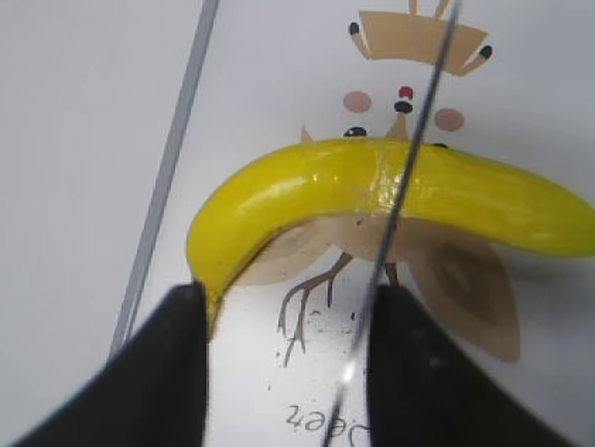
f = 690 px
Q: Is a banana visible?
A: yes
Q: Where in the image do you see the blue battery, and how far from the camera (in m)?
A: blue battery not visible
